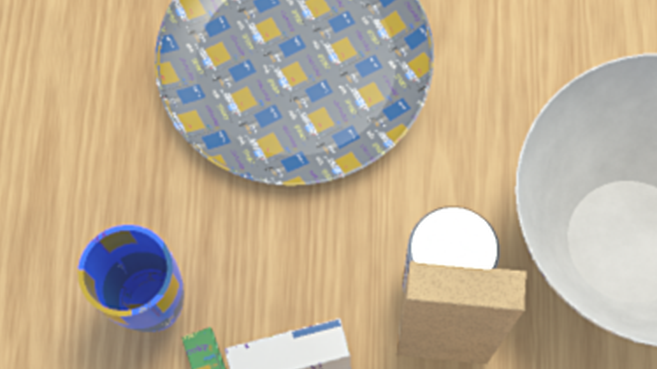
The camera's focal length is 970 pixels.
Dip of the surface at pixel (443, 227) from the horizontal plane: 0°
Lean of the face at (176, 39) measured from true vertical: 66°
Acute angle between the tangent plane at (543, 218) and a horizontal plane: 58°
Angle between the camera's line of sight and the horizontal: 69°
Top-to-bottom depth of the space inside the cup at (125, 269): 11.0 centimeters
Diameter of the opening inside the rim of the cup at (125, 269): 6.6 centimeters
